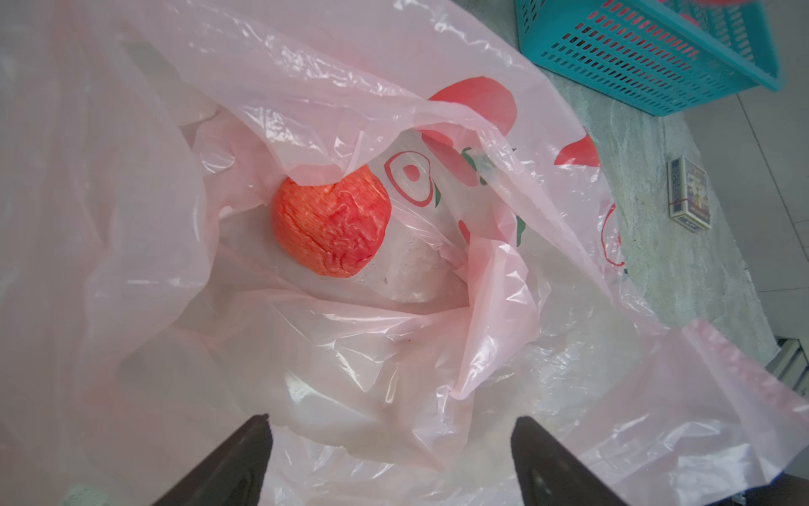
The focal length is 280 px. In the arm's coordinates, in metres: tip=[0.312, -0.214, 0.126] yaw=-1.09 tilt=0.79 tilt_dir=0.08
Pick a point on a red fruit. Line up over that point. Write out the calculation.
Red fruit: at (330, 226)
Where the gripper would land: (337, 379)
Gap right in the image ~ -0.018 m
Gap up in the image ~ 0.080 m
Image right, in the arm's axes = (cos(yaw), sin(yaw)) = (cos(-1.09), sin(-1.09)) = (0.462, -0.887)
Image up, in the arm's axes = (-sin(yaw), cos(yaw)) = (0.887, 0.462)
Move = gap right * image right + gap up * image up = -0.018 * (0.462, -0.887) + 0.080 * (0.887, 0.462) = (0.063, 0.053) m
Goal = tip + move = (0.312, -0.214) + (0.063, 0.053) = (0.375, -0.161) m
Length of the move = sqrt(0.063**2 + 0.053**2) = 0.082 m
Lined up before moving (within 0.02 m)? 0.082 >= 0.02, so no
